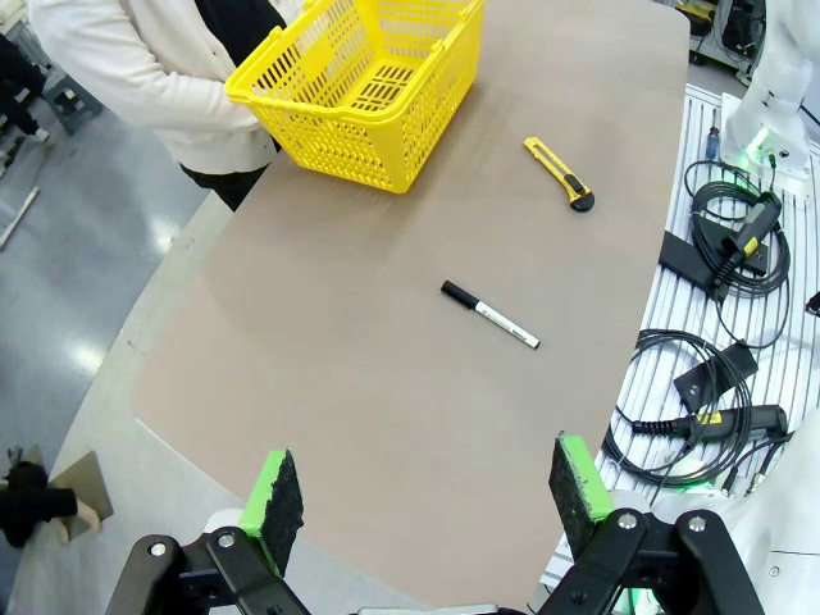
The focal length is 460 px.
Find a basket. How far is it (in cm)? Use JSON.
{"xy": [360, 86], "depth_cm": 73.1}
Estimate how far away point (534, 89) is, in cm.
68.7
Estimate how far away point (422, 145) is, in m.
0.597
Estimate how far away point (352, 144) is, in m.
0.524
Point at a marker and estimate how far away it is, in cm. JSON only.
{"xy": [456, 294], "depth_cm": 55.5}
